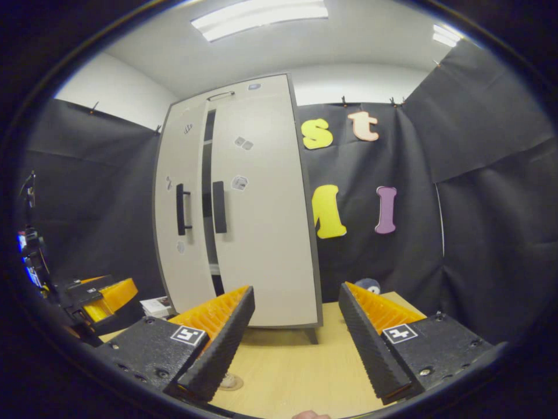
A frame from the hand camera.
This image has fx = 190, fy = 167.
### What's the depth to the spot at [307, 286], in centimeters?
43.2 cm

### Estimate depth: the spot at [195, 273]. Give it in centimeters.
46.1 cm

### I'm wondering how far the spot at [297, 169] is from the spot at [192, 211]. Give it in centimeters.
31.4 cm

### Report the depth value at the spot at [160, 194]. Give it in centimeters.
52.3 cm

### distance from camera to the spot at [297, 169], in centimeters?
46.2 cm

